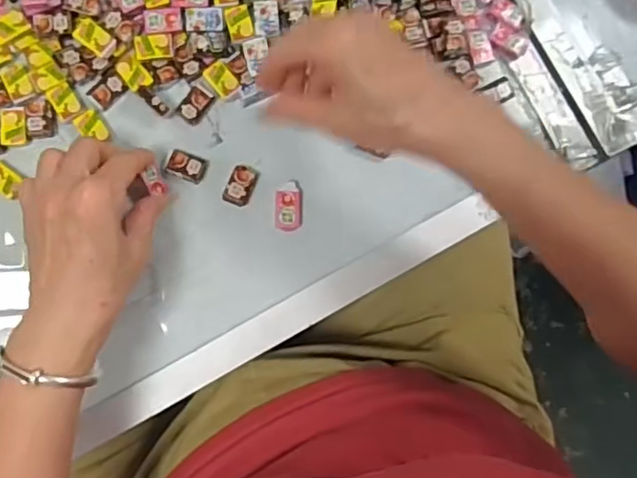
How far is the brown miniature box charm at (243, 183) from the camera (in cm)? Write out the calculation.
Endpoints: (249, 166), (232, 205)
True span ≈ 3.0 cm
Span in pixels = √((249 − 232)² + (205 − 166)²) = 43 px
Focal length ≈ 610 px
Depth = focal length × true span ÷ span in pixels = 610 × 3.0 ÷ 43 = 42.6 cm
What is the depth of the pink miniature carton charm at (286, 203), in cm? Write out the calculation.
Endpoints: (289, 181), (287, 232)
True span ≈ 3.6 cm
Span in pixels = √((289 − 287)² + (232 − 181)²) = 51 px
Depth = focal length × true span ÷ span in pixels = 610 × 3.6 ÷ 51 = 43.1 cm
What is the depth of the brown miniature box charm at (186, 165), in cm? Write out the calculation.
Endpoints: (166, 159), (206, 174)
True span ≈ 3.0 cm
Span in pixels = √((206 − 166)² + (174 − 159)²) = 43 px
Depth = focal length × true span ÷ span in pixels = 610 × 3.0 ÷ 43 = 42.6 cm
